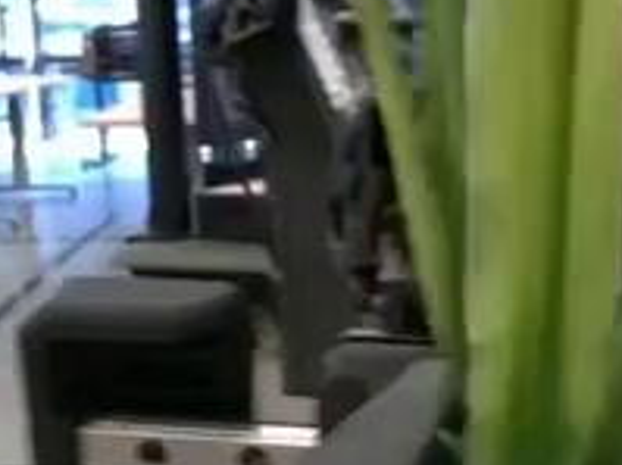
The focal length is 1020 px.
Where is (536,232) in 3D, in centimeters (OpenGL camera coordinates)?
(2.0, 0.0, -8.5)

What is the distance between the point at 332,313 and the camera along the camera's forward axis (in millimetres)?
535

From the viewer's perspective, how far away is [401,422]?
0.087 m

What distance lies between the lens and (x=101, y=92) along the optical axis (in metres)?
4.866

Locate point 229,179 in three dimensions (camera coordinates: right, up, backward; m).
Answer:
(-0.087, 0.061, -1.192)

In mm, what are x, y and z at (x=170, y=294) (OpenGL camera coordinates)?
(-25, -12, -196)

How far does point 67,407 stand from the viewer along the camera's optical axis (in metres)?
0.201

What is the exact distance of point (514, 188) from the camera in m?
0.086

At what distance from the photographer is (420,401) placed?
0.302 ft

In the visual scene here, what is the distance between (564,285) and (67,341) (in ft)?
0.429

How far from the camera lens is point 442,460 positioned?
8.8 cm

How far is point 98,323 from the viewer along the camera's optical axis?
0.191 metres

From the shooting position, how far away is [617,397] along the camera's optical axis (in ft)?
0.284
